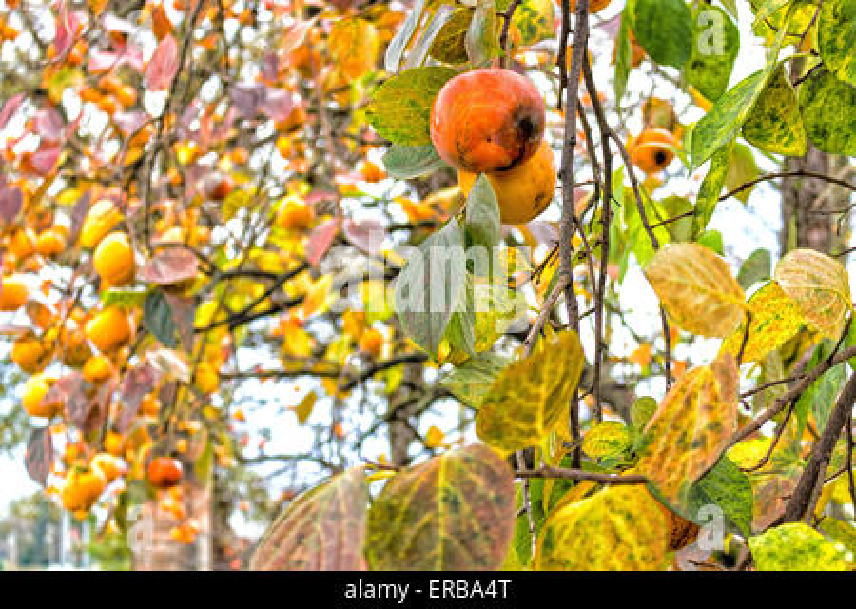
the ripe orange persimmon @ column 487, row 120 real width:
0.07m
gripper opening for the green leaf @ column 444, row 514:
0.07m
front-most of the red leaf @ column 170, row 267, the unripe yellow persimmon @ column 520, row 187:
the unripe yellow persimmon
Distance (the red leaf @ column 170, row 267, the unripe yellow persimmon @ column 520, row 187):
0.87m
